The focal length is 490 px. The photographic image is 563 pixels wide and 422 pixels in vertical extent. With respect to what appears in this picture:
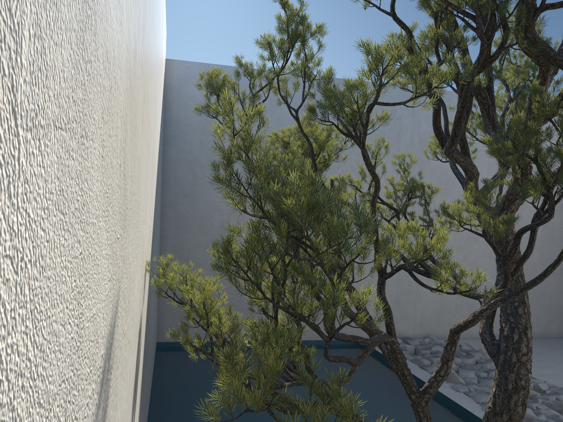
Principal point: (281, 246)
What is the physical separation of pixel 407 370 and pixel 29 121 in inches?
79.7

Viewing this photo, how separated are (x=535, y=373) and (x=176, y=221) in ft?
11.8

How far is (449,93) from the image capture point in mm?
5333

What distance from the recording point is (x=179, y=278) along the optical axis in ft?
6.87

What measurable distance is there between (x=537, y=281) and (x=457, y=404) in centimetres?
203

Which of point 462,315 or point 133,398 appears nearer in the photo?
point 133,398

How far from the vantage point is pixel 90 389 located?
27.4 inches

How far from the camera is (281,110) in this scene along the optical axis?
4.94m

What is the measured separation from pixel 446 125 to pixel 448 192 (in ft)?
9.47

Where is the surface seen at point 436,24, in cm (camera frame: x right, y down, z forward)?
(59, -85, 186)

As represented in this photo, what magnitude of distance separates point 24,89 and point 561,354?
5746 millimetres

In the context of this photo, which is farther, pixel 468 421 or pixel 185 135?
pixel 185 135

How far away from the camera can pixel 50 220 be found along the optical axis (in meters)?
0.43

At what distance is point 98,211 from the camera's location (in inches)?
28.1

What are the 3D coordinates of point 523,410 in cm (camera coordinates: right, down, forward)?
(109, 74, 220)

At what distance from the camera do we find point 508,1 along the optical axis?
1406 mm

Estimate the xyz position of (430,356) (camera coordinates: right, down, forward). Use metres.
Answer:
(1.39, 1.04, 4.56)

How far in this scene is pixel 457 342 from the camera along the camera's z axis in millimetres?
2103

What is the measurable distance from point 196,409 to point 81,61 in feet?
10.0

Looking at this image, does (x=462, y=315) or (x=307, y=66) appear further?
(x=462, y=315)

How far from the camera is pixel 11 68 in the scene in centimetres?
32

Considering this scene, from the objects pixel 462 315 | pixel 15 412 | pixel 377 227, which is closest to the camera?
pixel 15 412

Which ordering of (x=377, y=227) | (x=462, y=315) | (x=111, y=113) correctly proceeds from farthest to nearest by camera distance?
(x=462, y=315) → (x=377, y=227) → (x=111, y=113)
